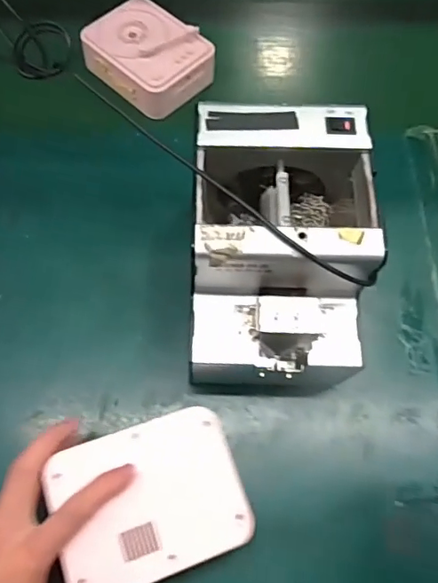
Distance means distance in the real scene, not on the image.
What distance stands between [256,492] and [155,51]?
1.444ft

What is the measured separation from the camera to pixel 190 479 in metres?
0.376

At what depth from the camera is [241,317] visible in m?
0.388

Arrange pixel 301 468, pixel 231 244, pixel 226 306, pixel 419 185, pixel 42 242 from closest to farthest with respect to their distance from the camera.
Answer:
pixel 231 244 < pixel 226 306 < pixel 301 468 < pixel 42 242 < pixel 419 185

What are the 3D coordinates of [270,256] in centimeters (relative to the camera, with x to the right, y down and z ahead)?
(3.3, -2.3, 33.8)

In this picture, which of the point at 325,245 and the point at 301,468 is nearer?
the point at 325,245

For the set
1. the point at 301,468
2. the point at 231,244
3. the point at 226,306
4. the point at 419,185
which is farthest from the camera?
the point at 419,185

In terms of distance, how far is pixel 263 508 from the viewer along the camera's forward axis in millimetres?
415

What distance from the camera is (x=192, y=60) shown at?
1.782ft

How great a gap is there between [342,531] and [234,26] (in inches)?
31.64

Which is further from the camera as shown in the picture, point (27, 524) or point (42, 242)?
point (42, 242)

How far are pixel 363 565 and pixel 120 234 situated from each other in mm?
335

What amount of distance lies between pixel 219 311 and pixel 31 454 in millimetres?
164

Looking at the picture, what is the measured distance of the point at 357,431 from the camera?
1.446 ft

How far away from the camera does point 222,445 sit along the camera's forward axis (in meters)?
0.390

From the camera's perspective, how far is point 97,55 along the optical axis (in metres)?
0.543

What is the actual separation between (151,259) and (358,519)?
0.273 metres

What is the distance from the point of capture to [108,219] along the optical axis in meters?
0.481

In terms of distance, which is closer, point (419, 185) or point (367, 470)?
point (367, 470)

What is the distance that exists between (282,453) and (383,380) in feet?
0.357

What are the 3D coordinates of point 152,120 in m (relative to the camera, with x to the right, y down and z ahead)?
(-0.072, -0.184, 0.553)

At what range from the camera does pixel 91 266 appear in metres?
0.483

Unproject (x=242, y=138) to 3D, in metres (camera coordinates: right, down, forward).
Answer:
(0.016, -0.108, 0.367)
